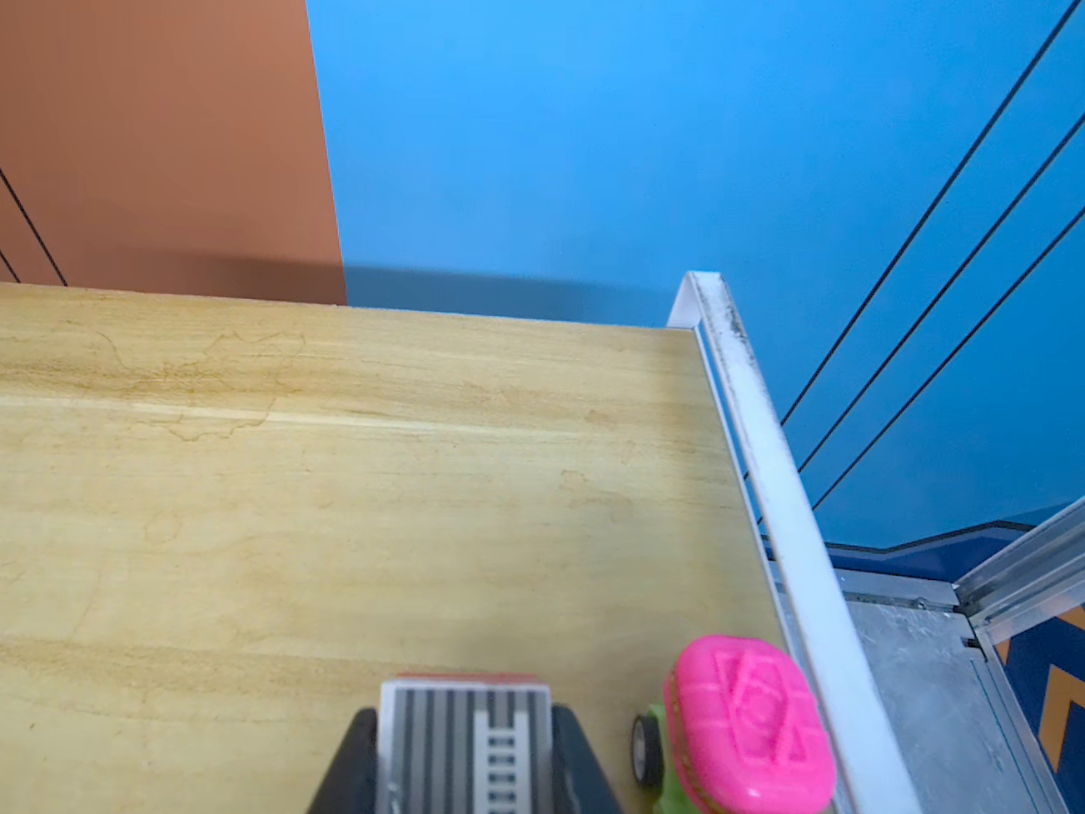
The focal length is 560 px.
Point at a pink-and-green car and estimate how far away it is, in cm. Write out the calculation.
Position in the image: (730, 742)
Edge pixels: (660, 791), (835, 779)
Size in pixels = √((835 − 660)² + (791 − 779)²) = 175 px
Physical size ≈ 3.2 cm
Depth = focal length × physical size / size in pixels = 560 × 3.2 / 175 = 10.2 cm
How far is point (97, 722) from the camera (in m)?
0.126
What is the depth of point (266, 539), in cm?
15.5
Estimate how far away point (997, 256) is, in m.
0.309
